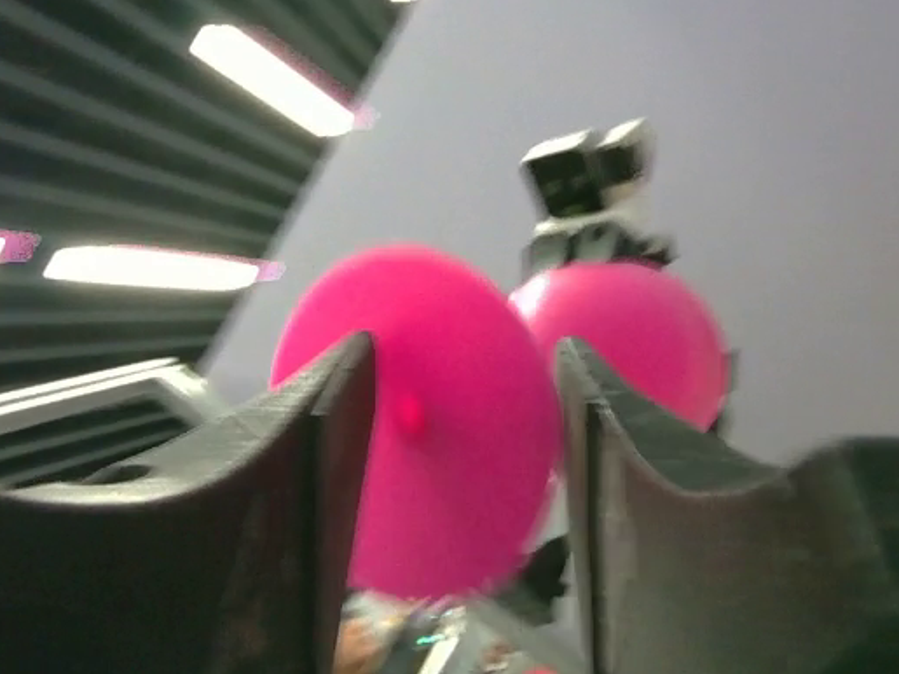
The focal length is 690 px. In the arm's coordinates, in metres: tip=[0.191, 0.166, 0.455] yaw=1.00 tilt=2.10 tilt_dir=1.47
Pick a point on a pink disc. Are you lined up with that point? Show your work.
Pink disc: at (428, 442)
Spot straight below the gripper: (478, 338)
Offset right in the image ≈ -0.024 m
Offset up in the image ≈ 0.001 m
Image right, in the arm's axes = (cos(yaw), sin(yaw)) = (cos(1.00), sin(1.00)) = (0.540, 0.841)
Image up, in the arm's axes = (-sin(yaw), cos(yaw)) = (-0.841, 0.540)
Move = offset right × image right + offset up × image up = -0.024 × (0.540, 0.841) + 0.001 × (-0.841, 0.540) = (-0.014, -0.020) m
Goal = tip + move = (0.191, 0.166) + (-0.014, -0.020) = (0.177, 0.146) m
Length of the move = √((-0.014)² + (-0.020)²) = 0.024 m
Lined up (within 0.02 m)? 0.024 ≥ 0.02, so no
